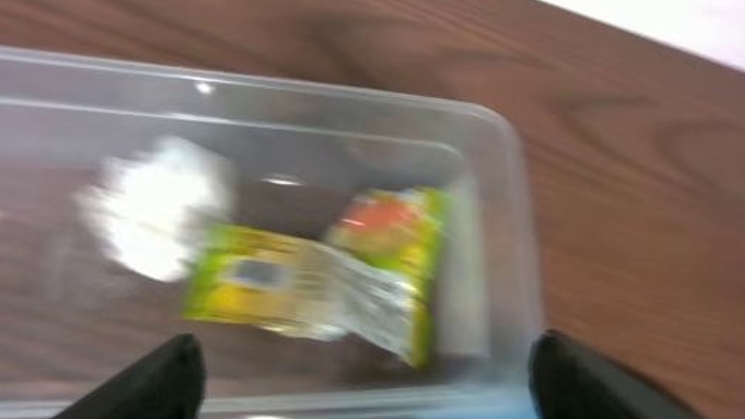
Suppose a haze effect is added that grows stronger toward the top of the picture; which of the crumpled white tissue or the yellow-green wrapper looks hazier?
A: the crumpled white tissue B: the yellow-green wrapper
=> A
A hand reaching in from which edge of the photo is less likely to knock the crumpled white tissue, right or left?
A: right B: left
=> A
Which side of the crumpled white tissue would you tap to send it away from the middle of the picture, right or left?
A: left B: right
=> B
